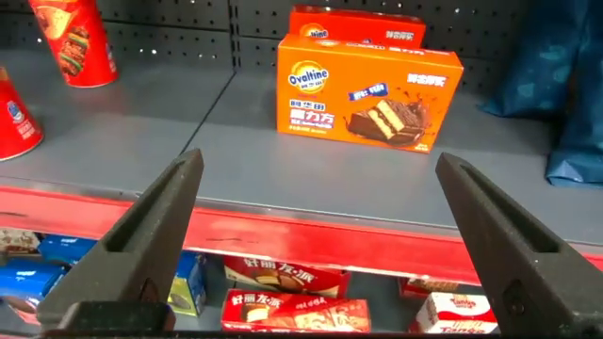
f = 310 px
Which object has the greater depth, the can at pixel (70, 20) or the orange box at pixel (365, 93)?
The can sits farther back.

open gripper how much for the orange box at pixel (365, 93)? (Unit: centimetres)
Roughly 9.4 centimetres.

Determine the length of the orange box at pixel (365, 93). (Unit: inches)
I make the orange box at pixel (365, 93) about 6.1 inches.

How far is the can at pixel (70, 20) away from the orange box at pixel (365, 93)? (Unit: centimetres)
approx 33.0 centimetres

